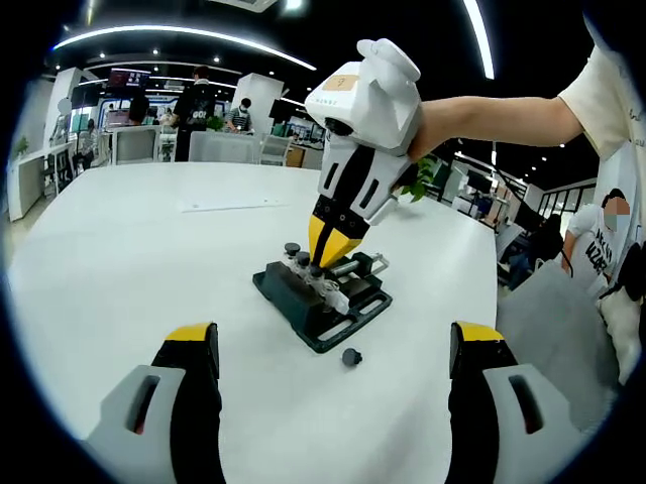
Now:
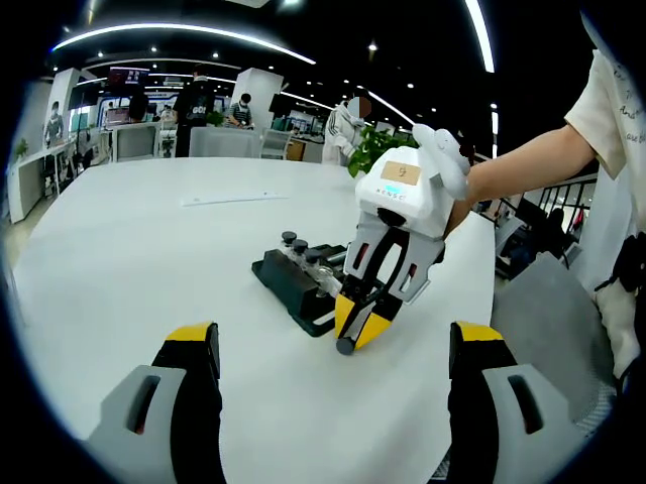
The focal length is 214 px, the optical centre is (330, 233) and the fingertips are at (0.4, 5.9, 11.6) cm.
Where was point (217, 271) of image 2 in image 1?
[216, 282]
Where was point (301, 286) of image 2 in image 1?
[305, 301]
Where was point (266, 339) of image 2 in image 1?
[269, 354]
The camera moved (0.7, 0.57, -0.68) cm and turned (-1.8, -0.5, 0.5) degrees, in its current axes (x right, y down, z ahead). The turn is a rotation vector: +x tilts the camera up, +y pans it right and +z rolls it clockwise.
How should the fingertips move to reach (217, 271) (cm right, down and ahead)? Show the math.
Match in image 1: (216, 282)
Lens distortion: too large to triangulate
Estimated depth: about 25.0 cm
Right of the camera: about -14.9 cm
Down from the camera: about 5.0 cm
From the fingertips = (right, down, depth) - fingertips = (-14.9, 5.0, 25.0) - (0.4, 5.9, 11.6) = (-15.3, -0.9, 13.4) cm
If I closed now, would that point be between the fingertips? no
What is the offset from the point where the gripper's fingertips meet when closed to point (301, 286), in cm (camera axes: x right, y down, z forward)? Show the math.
Match in image 1: (305, 301)
Lens distortion: small
Without the rotation = (305, 301) rotated by (1.8, 0.5, -0.5) degrees = (308, 294)
Shift in y = 294 - 286 = 8 px, too small to triangulate
Estimated depth: about 20.8 cm
Right of the camera: about -2.9 cm
Down from the camera: about 5.3 cm
From the fingertips = (right, down, depth) - fingertips = (-2.9, 5.3, 20.8) - (0.4, 5.9, 11.6) = (-3.3, -0.6, 9.2) cm
If I closed now, would that point be between the fingertips? no
